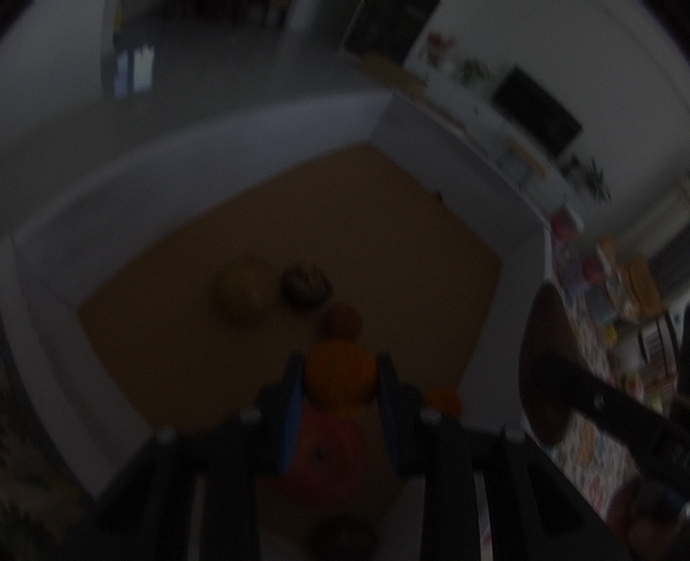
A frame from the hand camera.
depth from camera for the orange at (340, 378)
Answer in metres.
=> 0.097 m.
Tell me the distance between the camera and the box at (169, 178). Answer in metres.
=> 0.163 m.
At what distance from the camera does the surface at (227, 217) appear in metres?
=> 0.243 m.
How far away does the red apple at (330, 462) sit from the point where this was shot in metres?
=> 0.130 m.
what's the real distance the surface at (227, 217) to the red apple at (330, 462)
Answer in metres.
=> 0.218 m.
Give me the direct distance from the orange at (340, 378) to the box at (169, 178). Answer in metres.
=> 0.176 m.
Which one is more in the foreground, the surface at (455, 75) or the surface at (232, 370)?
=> The surface at (232, 370).
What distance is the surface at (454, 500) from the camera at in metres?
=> 0.040 m.
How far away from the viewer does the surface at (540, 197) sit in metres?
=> 2.185 m.
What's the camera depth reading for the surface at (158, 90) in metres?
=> 1.141 m.
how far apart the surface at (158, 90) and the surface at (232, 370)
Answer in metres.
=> 1.875 m.
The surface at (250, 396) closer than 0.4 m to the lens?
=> Yes.
